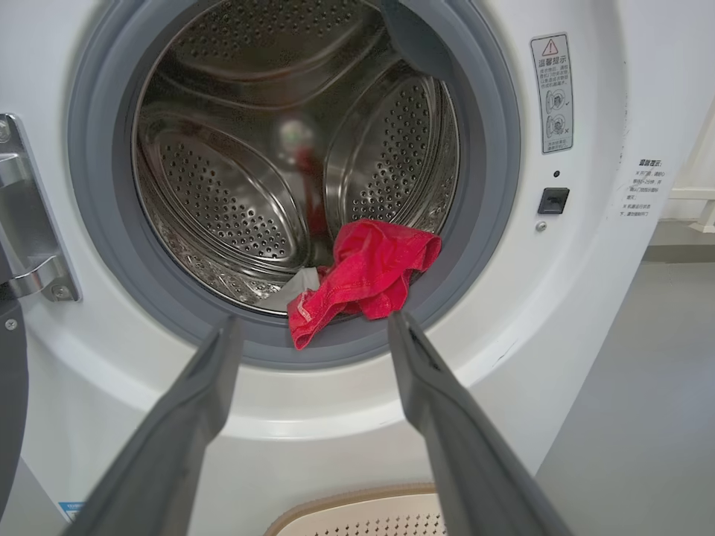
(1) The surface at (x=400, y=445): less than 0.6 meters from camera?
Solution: yes
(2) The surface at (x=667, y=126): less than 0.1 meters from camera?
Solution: no
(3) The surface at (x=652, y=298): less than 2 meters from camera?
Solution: yes
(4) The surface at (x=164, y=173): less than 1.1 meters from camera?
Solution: yes
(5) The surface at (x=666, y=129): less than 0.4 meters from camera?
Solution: yes
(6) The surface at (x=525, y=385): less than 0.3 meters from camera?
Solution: no
